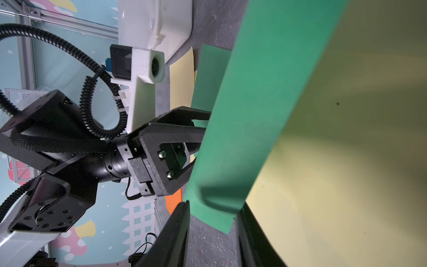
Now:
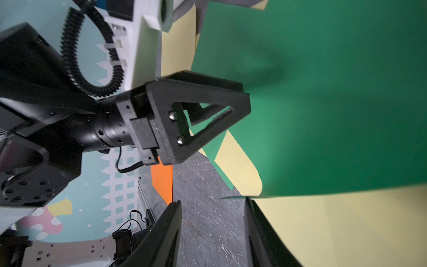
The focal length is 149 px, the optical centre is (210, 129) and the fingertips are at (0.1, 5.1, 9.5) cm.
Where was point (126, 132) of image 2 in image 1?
[127, 168]
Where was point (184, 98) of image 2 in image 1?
[169, 139]
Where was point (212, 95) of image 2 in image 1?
[193, 135]
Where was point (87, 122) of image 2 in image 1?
[100, 159]
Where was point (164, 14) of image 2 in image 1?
[157, 70]
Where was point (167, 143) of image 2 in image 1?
[158, 178]
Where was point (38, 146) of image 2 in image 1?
[62, 181]
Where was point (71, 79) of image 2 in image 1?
[86, 128]
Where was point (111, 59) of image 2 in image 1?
[118, 107]
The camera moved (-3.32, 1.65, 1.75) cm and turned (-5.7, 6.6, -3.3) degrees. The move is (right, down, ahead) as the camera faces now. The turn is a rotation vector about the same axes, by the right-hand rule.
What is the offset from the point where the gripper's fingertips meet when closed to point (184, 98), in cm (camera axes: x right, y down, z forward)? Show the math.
Match in image 1: (169, 139)
Lens distortion: small
With the camera's turn undone = (169, 139) rotated by (5.7, -6.6, 3.3) degrees = (150, 121)
Disparity in x = 150 - 184 = -34 px
Pixels from centre = 150 - 210 = -60 px
Depth = (focal length × move right - pixels from centre × move ahead) / disparity = (149 × (-3.32) - (-60) × 1.75) / (-34) = (-494.68 - (-105)) / (-34) = -389.68 / (-34) = 11.5 cm
Right of the camera ≈ -2.0 cm
Down from the camera ≈ -2.2 cm
Offset = (right, down, depth) - fingertips = (-2.0, -2.2, 11.5) - (0.1, 5.1, 9.5) = (-2.1, -7.3, 2.0) cm
Would the fingertips close on that exact spot? no
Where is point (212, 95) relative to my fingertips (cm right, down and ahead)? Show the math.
Match in image 1: (193, 135)
Lens distortion: small
With the camera's turn undone = (193, 135) rotated by (5.7, -6.6, 3.3) degrees = (175, 119)
Disparity in x = 175 - 212 = -37 px
Pixels from centre = 175 - 210 = -35 px
Depth = (focal length × move right - pixels from centre × move ahead) / disparity = (149 × (-3.32) - (-35) × 1.75) / (-37) = (-494.68 - (-61.25)) / (-37) = -433.43 / (-37) = 11.7 cm
Right of the camera ≈ 0.2 cm
Down from the camera ≈ -2.5 cm
Offset = (right, down, depth) - fingertips = (0.2, -2.5, 11.7) - (0.1, 5.1, 9.5) = (0.1, -7.6, 2.2) cm
Would the fingertips close on that exact spot? no
